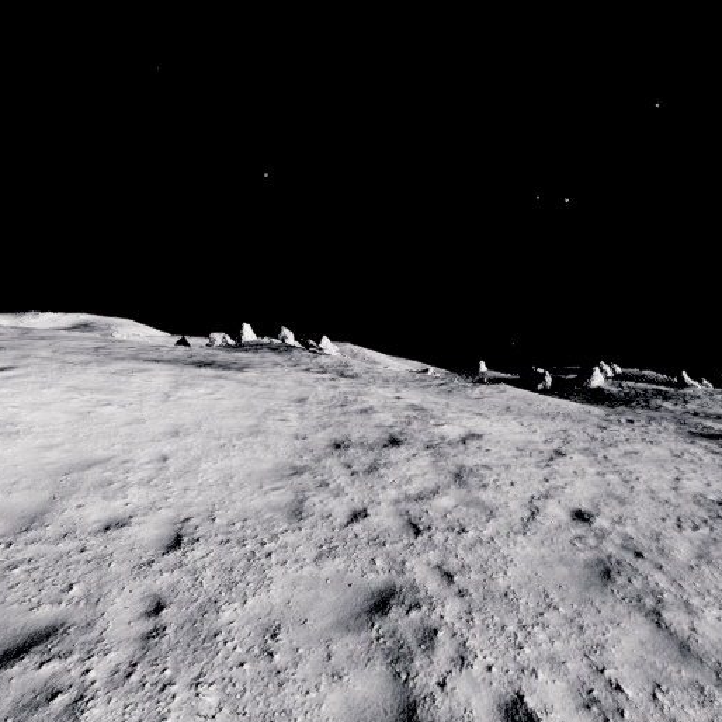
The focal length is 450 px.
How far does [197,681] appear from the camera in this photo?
14.0ft

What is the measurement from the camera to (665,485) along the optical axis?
13.0 metres

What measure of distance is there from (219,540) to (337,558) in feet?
6.02

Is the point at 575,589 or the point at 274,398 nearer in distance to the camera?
the point at 575,589

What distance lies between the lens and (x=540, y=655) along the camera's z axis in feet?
17.9

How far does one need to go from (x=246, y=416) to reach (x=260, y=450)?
7.76 feet

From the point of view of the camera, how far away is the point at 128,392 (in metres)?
12.0

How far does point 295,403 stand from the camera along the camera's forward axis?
15.3 m

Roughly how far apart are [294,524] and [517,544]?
4.04 metres

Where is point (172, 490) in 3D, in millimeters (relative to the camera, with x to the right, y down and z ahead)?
(-3455, 2397, 7847)

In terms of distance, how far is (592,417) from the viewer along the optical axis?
2678 cm

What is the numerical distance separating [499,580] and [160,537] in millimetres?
5186

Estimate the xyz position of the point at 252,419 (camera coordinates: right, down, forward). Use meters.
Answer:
(-3.11, 1.70, 12.40)

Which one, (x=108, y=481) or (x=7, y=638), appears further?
(x=108, y=481)

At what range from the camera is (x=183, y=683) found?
13.8 feet

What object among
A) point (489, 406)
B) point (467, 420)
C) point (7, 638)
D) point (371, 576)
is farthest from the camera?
point (489, 406)

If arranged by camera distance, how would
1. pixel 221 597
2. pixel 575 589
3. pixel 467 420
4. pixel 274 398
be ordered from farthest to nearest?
pixel 467 420 > pixel 274 398 > pixel 575 589 > pixel 221 597

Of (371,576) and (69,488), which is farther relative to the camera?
(69,488)

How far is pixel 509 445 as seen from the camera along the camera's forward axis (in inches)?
610

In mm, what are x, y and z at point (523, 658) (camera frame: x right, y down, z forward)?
(1910, 3565, 5357)

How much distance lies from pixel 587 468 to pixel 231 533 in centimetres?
1110

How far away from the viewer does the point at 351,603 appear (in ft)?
19.0

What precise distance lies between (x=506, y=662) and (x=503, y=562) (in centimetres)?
232
